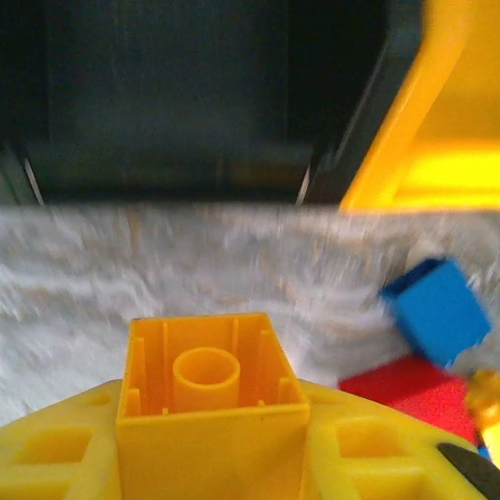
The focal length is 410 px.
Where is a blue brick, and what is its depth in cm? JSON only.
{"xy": [436, 309], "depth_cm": 17.3}
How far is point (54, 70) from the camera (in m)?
0.161
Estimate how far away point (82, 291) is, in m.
0.172
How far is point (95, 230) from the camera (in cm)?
17.1
